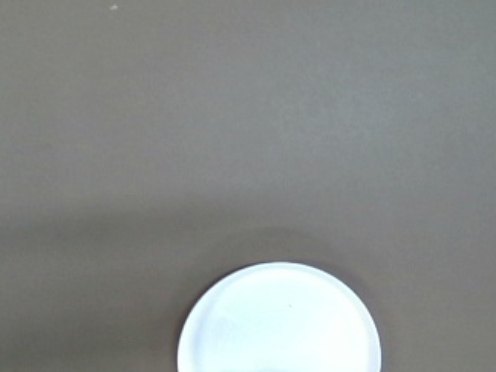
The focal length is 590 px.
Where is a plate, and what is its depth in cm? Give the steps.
Position in the image: (279, 332)
Edges: (178, 358), (380, 358)
Size in pixels = 380 − 178 = 202 px
Real size ≈ 18.6 cm
Distance = focal length × real size ÷ size in pixels = 590 × 18.6 ÷ 202 = 54.3 cm
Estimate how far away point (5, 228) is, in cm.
53.8
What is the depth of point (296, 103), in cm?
51.6
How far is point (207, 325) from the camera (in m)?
0.546
